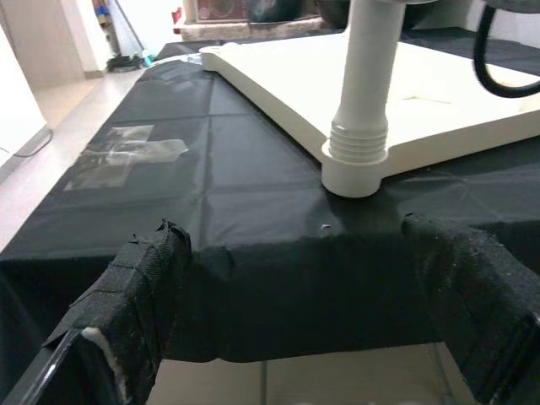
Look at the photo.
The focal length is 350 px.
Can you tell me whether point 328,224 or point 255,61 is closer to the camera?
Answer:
point 328,224
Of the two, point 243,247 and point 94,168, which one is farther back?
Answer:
point 94,168
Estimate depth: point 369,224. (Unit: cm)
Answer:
about 27.3 cm
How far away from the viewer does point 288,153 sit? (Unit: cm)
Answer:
about 38.1 cm
